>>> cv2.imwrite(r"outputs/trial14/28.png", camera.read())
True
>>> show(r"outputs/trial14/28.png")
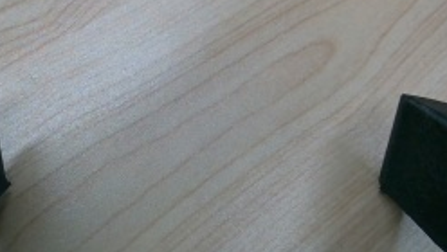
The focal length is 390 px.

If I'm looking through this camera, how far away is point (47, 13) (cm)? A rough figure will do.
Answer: 11 cm.
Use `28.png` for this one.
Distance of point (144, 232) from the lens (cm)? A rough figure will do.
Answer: 9 cm.
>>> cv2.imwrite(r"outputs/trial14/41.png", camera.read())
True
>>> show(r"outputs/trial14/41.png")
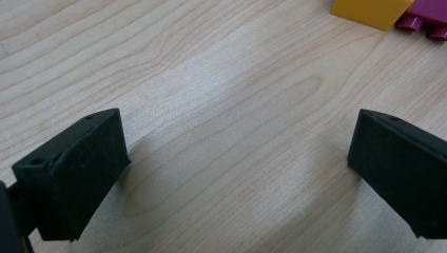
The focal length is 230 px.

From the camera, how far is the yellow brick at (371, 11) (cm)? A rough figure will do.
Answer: 12 cm.
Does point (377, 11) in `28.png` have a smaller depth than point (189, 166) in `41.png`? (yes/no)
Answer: No.
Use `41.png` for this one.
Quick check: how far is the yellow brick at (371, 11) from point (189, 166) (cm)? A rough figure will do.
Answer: 12 cm.
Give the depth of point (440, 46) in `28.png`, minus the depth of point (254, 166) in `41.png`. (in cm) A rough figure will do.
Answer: 3 cm.
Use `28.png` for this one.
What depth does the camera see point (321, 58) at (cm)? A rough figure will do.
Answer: 11 cm.
